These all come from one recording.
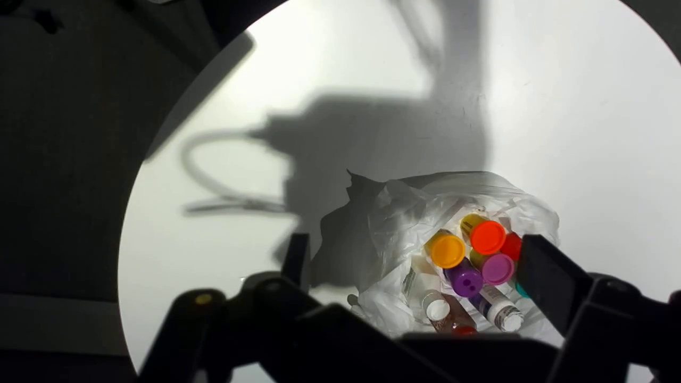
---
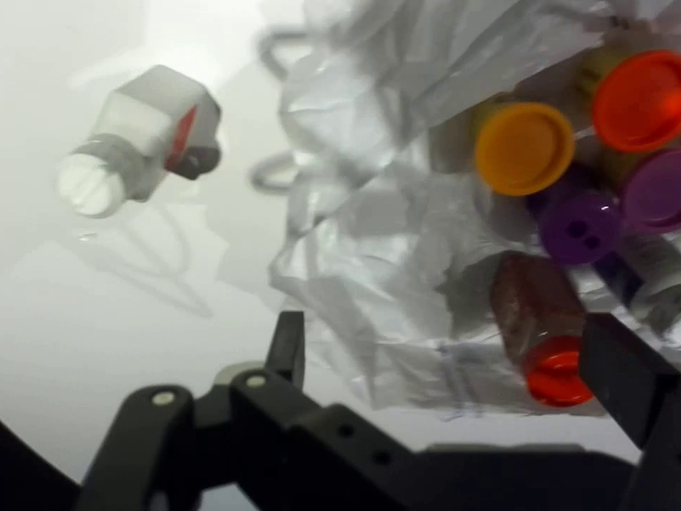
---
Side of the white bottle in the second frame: left.
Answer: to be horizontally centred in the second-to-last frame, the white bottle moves left.
